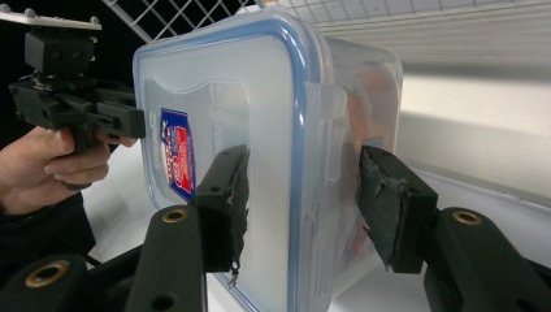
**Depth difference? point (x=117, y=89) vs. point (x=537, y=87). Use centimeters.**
10.2

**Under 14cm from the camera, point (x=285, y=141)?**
yes

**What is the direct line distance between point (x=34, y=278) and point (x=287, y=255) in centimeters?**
6.1

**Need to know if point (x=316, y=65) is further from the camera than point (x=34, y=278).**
yes

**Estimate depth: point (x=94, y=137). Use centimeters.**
28.3

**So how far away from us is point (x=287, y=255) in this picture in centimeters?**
8.7

